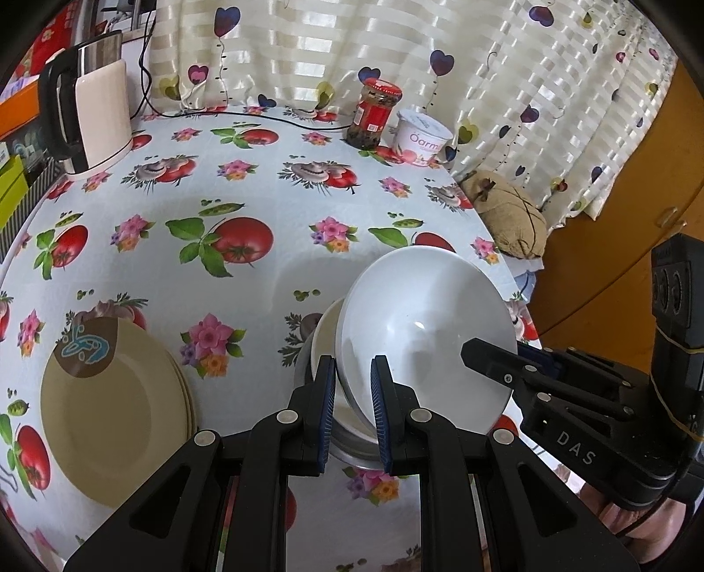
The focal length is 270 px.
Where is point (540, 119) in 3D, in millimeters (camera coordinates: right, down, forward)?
(556, -516, 514)

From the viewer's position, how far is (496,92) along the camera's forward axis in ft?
1.449

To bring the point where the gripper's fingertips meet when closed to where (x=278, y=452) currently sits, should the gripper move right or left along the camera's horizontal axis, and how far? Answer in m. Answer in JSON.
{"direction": "left", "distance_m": 0.019}

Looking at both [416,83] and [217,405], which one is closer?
[217,405]

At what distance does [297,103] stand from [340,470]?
2.054 ft

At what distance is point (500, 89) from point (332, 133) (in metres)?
0.434

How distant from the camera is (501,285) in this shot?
355 millimetres

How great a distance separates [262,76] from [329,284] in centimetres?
45.6

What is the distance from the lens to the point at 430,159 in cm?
46.9

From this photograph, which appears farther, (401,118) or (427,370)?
(401,118)

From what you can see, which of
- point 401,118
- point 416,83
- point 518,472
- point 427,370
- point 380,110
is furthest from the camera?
point 416,83

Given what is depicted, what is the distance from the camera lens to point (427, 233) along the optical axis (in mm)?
363

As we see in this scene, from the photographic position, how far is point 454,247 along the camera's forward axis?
0.367 meters

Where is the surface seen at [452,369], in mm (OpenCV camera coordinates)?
(67, 49, 164)

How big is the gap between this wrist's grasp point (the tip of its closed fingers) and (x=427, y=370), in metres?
0.065

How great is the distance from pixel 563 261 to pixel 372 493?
3.380ft

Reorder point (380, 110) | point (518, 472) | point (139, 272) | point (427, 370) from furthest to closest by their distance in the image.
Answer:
point (380, 110) > point (139, 272) > point (427, 370) > point (518, 472)

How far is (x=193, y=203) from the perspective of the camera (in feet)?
0.901

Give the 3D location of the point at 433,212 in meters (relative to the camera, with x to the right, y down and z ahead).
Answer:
(0.132, -0.132, 0.400)

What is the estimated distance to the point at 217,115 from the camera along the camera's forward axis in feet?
1.348

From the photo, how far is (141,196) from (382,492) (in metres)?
0.424

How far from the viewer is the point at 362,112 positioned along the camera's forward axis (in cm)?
39.1

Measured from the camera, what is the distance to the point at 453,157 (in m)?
0.557

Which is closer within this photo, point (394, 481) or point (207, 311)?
point (394, 481)

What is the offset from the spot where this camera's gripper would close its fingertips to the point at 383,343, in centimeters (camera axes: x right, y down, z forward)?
(2.1, -0.5, 3.5)

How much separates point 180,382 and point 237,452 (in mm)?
129

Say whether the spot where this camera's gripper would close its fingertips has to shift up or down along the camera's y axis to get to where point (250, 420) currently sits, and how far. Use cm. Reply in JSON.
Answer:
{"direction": "down", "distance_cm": 6.2}
